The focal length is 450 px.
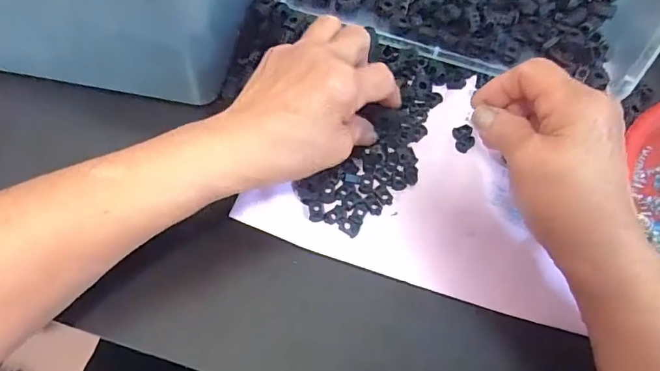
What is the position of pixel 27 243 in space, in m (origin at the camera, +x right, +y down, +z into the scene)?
(-0.146, 0.028, 0.218)

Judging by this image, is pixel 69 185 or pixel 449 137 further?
pixel 449 137

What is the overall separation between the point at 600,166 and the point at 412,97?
16.6 cm

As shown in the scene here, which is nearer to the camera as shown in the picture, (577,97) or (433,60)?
(577,97)

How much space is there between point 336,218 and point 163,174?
12.3 cm

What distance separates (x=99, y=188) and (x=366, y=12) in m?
0.266

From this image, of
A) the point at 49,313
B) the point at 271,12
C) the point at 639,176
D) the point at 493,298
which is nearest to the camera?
the point at 49,313

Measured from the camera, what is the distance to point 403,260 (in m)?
0.309

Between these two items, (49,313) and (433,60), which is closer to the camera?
(49,313)

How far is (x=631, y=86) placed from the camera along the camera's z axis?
0.340 m

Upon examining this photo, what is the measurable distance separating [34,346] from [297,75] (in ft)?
3.239

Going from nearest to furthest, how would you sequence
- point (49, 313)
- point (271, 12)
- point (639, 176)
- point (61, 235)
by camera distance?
point (61, 235) < point (49, 313) < point (639, 176) < point (271, 12)

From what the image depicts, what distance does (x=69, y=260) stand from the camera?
227 millimetres

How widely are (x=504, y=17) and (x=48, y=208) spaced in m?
0.354

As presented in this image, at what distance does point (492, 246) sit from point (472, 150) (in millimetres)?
78

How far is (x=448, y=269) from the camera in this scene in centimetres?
30.9

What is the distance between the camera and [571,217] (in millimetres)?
232

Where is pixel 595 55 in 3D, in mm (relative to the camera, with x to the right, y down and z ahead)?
(212, -103, 360)

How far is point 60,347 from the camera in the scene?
96.6 cm

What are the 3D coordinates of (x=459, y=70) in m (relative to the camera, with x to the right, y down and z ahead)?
(0.108, -0.095, 0.376)

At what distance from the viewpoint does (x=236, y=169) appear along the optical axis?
256 millimetres

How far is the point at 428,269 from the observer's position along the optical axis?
0.307 meters

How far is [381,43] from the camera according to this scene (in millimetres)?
378
